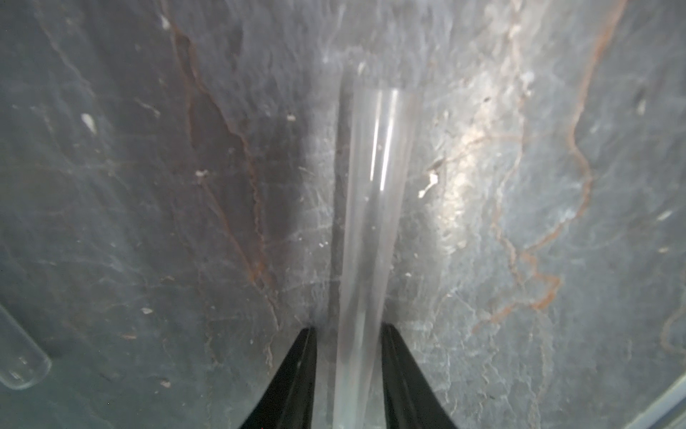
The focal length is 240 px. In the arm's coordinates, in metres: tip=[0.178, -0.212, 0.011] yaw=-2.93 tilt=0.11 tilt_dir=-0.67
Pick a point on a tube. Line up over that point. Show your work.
Tube: pixel (368, 219)
Going straight down, the gripper lands at: (347, 343)
Offset right in the picture: about 0.007 m
Offset up in the picture: about 0.052 m
Picture right, in the arm's axes = (cos(yaw), sin(yaw)) = (cos(-2.93), sin(-2.93)) = (-0.978, -0.210)
Picture up, in the arm's axes = (-sin(yaw), cos(yaw)) = (0.210, -0.978)
Move = offset right * picture right + offset up * picture up = 0.007 * (-0.978, -0.210) + 0.052 * (0.210, -0.978) = (0.004, -0.052) m
Goal = tip + move = (0.178, -0.212) + (0.004, -0.052) = (0.182, -0.264) m
Length of the move = sqrt(0.004^2 + (-0.052)^2) = 0.052 m
Lined up before moving (within 0.02 m)? 0.052 >= 0.02, so no
